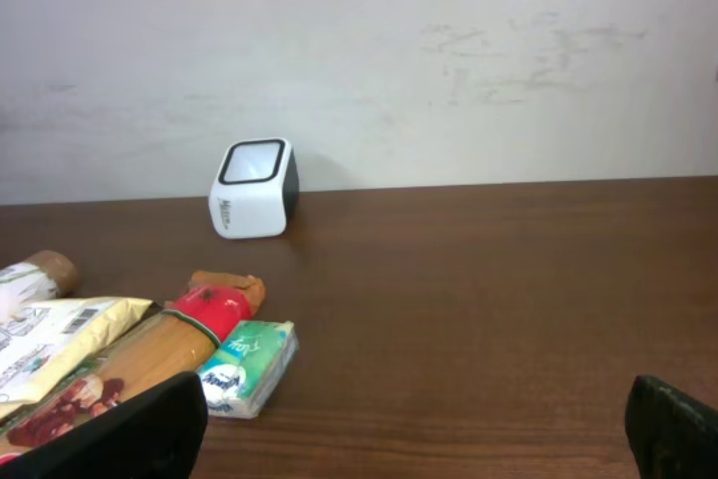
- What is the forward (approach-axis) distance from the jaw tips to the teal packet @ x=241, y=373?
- about 16.1 cm
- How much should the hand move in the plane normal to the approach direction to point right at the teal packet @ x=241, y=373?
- left by 12.1 cm, down by 13.9 cm
